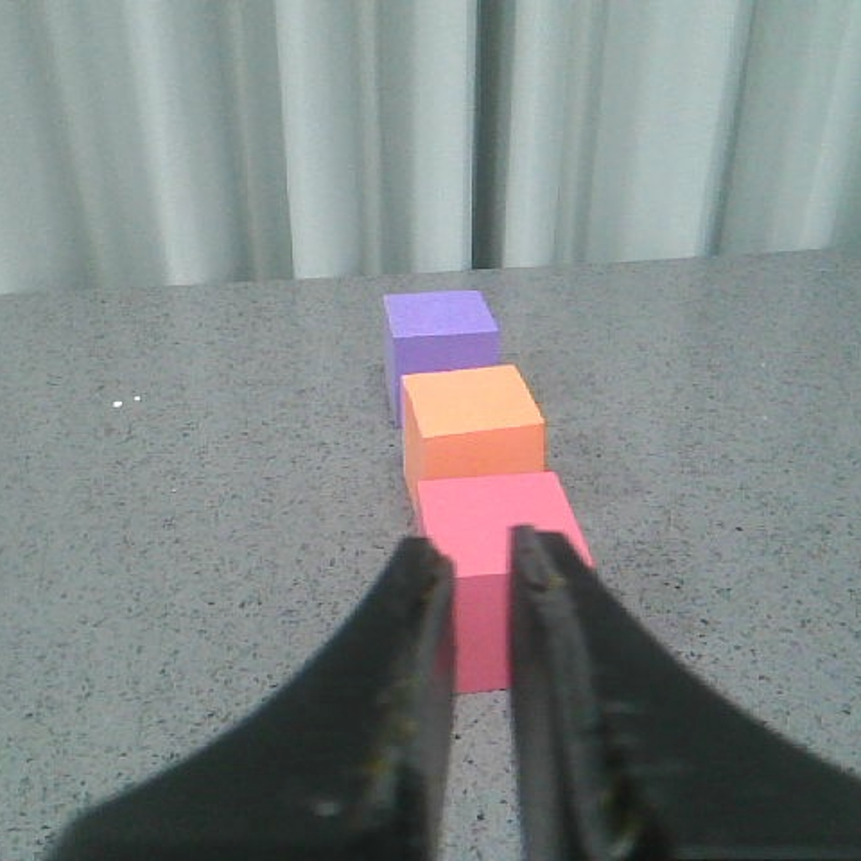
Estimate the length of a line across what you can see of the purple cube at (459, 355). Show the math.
Physical size ≈ 6.5 cm
Edges: (387, 360), (499, 353)
Size in the image = √((499 - 387)² + (360 - 353)²) = 112 px
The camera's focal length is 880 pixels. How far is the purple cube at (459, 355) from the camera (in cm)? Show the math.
Distance from the camera = focal length × physical size / size in the image = 880 × 6.5 / 112 = 51.1 cm
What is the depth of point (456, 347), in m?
0.498
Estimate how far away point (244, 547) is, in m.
0.421
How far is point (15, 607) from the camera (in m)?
0.385
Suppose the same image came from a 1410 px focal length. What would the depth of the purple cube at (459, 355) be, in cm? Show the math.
Distance from the camera = focal length × physical size / size in the image = 1410 × 6.5 / 112 = 81.8 cm
